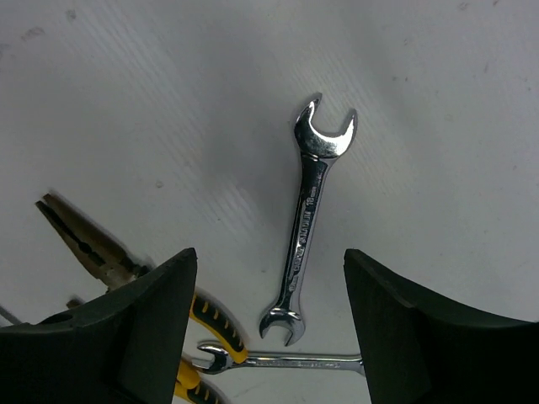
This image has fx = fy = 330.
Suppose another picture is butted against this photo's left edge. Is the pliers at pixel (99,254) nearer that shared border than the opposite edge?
yes
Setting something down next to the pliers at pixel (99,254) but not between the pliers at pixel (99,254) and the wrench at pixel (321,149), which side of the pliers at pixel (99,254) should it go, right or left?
left
